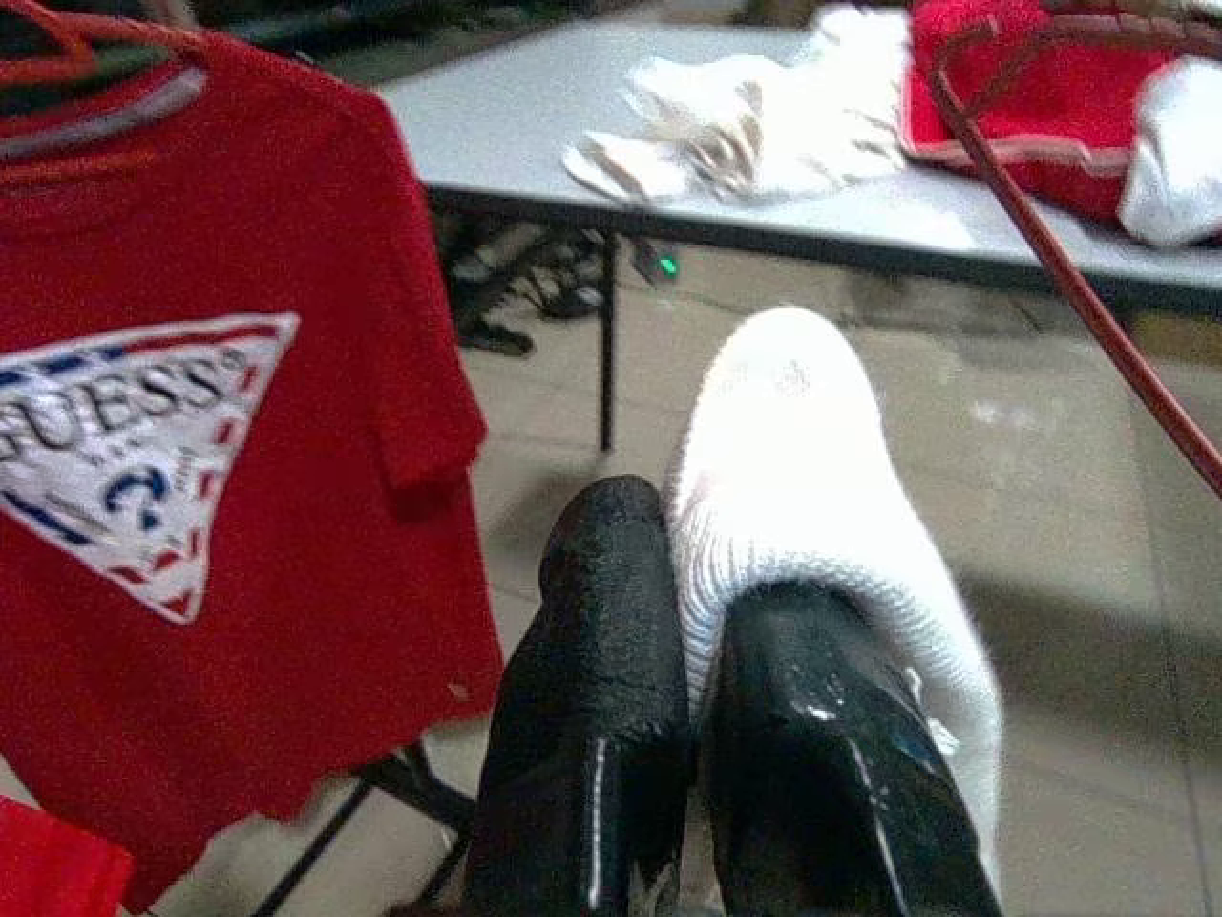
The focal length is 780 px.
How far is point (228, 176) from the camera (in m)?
0.457
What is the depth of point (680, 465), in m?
0.085
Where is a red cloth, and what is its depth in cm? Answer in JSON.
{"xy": [231, 358], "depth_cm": 51.3}
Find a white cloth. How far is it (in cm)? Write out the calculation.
Pixel: (1173, 190)
Edge pixels: (1170, 65), (1170, 245)
Size in the image = 245 - 65 = 180 px
Physical size ≈ 10.0 cm
Distance = focal length · physical size / size in the image = 780 · 10.0 / 180 = 43.3 cm
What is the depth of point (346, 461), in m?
0.588
